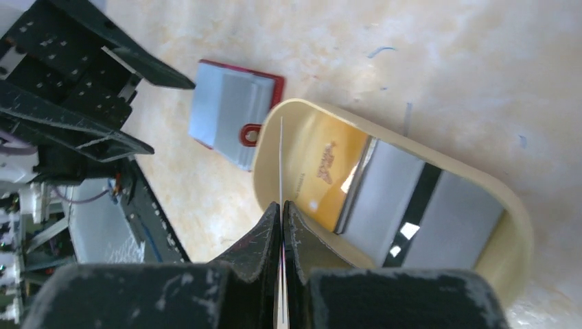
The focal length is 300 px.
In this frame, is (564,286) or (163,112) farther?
(163,112)

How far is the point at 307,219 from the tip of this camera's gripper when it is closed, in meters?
0.10

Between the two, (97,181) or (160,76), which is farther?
(97,181)

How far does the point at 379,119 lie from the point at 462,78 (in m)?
0.06

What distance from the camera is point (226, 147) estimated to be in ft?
1.07

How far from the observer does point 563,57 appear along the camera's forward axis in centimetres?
14.7

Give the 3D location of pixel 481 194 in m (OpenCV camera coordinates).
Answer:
(0.108, 0.016, 0.167)

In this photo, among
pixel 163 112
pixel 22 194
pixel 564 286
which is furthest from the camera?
pixel 22 194

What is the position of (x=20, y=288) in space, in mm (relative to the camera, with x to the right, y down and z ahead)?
(-2415, 1085, 2618)

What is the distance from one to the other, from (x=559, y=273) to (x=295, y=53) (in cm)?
24.1

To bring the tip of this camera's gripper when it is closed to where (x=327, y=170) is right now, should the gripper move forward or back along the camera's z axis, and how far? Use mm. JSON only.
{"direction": "forward", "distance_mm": 89}

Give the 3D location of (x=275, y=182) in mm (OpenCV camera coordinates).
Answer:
(-14, 14, 257)

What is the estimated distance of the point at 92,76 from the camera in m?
0.26

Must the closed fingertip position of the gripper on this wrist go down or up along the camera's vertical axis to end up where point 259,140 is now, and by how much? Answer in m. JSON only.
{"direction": "up", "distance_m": 0.041}

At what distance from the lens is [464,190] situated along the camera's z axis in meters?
0.17

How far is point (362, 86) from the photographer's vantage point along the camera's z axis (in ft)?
0.74

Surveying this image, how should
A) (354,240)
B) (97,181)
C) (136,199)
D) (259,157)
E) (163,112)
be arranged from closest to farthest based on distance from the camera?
(354,240) → (259,157) → (163,112) → (136,199) → (97,181)

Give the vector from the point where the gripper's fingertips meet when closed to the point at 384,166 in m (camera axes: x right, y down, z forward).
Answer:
(0.069, -0.021, 0.058)

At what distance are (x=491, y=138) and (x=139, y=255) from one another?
594 mm

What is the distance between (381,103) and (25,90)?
0.901 feet

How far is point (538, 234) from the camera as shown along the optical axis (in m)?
0.16

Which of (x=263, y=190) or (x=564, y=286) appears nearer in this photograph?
(x=564, y=286)

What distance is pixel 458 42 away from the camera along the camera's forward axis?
7.05 inches

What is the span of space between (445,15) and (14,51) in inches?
12.09

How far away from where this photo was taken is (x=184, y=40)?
41.6cm

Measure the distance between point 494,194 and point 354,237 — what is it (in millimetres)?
112

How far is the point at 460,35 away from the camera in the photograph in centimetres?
17.8
